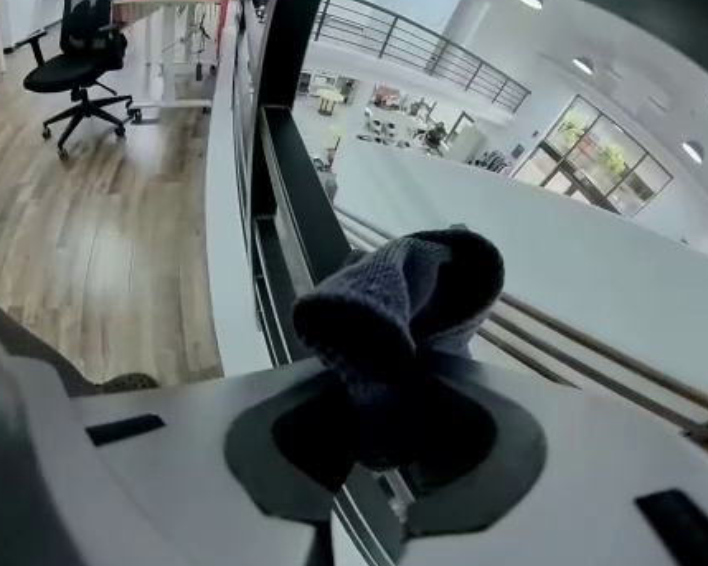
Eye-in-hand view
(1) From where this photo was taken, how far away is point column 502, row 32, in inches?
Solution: 124.8 in
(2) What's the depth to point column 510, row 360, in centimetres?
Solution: 151.5 cm
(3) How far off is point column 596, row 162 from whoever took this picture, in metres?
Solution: 3.946 m
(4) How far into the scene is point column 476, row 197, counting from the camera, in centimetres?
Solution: 158.6 cm
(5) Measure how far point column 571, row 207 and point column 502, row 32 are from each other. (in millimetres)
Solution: 5889 mm
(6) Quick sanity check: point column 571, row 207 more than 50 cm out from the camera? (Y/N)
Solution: Y
